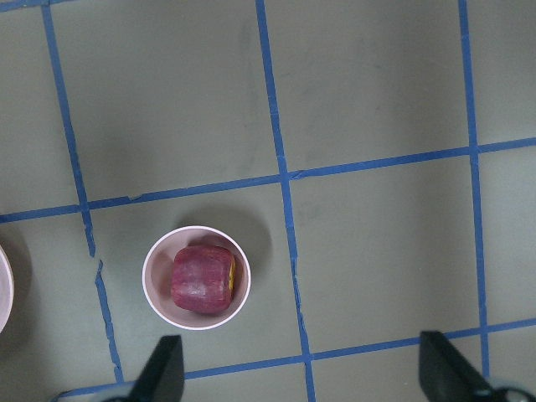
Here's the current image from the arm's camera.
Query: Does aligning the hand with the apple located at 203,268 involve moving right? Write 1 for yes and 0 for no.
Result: 0
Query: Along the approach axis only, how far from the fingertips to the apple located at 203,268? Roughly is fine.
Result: 25 centimeters
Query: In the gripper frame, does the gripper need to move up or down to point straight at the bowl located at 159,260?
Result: down
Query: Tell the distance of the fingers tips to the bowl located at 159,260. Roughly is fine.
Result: 32 centimeters
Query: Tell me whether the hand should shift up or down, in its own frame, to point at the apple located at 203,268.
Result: down
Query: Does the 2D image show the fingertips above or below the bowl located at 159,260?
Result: below
